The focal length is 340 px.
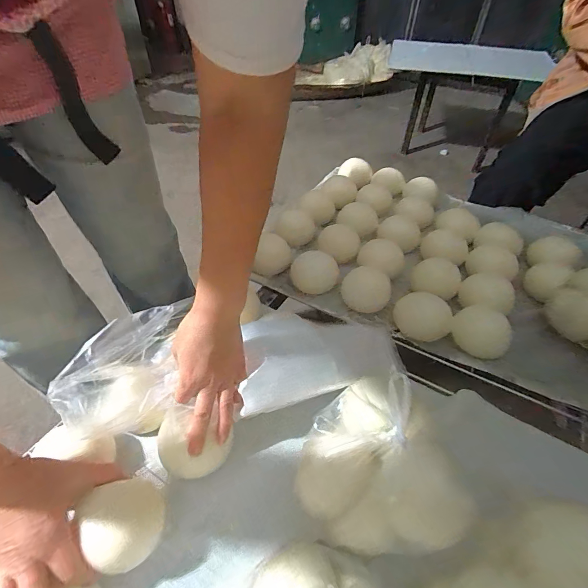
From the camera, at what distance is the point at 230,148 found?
305 millimetres

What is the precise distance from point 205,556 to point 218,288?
0.289 meters

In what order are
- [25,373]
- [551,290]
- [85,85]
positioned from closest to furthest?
1. [85,85]
2. [25,373]
3. [551,290]

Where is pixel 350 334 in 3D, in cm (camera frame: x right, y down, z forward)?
(9.3, 6.6, 56.0)

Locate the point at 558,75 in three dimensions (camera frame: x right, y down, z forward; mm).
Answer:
(803, -661, 1035)

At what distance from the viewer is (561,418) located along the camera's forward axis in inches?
19.31

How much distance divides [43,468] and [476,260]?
763mm

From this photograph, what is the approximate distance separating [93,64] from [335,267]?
1.460 ft

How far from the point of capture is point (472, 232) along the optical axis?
2.456ft

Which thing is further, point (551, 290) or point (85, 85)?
point (551, 290)

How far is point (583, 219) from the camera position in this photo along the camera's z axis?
5.648 ft

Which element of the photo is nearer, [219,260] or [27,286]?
[219,260]

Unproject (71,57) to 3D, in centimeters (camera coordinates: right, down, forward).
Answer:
(-24.5, -26.1, 37.7)

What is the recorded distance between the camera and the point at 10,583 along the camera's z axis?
28.8cm

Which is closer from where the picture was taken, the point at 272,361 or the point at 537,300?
the point at 272,361

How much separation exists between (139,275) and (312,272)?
11.71 inches

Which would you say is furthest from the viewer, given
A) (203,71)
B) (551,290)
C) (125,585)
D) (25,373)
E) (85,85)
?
(551,290)

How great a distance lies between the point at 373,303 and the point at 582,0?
0.963 meters

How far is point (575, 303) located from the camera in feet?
2.137

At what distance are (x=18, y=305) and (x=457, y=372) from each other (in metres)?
0.611

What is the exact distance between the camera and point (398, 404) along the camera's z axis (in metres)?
0.335

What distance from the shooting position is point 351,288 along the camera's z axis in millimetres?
618

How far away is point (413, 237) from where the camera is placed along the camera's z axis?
0.769m
